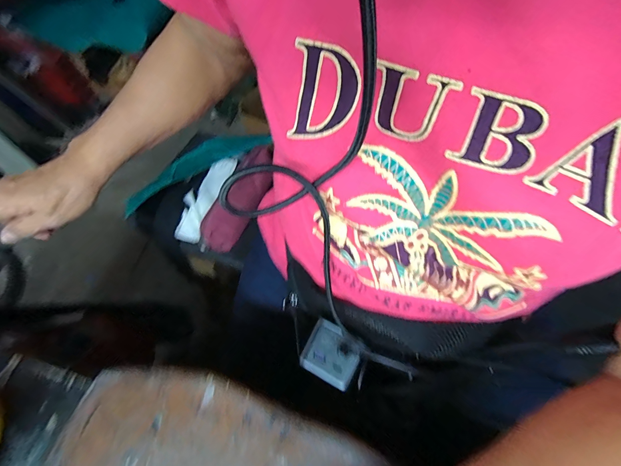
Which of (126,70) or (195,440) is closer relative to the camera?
(195,440)

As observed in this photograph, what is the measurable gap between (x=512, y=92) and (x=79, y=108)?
196.7 centimetres

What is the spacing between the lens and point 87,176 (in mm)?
308

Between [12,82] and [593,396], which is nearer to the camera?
[593,396]

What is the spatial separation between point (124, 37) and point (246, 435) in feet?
4.24

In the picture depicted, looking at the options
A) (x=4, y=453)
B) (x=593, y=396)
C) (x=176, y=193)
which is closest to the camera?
(x=593, y=396)

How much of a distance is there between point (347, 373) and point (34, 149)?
1.84 meters

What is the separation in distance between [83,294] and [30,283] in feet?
0.74

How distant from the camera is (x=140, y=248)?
116.0 centimetres

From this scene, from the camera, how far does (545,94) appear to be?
0.14 meters

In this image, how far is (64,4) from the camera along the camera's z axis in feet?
3.10

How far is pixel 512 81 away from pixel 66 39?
136.3 cm

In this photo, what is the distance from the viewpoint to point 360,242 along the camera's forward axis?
0.773 ft

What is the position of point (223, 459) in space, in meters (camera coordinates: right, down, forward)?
(-0.062, 0.161, 0.217)

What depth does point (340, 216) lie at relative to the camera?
21.0cm

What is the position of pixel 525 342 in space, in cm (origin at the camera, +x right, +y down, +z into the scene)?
(17.8, 9.0, 25.3)

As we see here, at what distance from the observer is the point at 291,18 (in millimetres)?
164

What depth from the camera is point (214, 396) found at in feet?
0.78

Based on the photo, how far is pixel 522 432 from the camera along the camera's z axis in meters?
0.19

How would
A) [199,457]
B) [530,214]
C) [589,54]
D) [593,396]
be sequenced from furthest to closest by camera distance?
[199,457]
[593,396]
[530,214]
[589,54]

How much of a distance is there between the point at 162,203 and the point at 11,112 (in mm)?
1370

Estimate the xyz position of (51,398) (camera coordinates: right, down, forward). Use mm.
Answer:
(-223, 143, 262)

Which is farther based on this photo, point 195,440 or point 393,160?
point 195,440
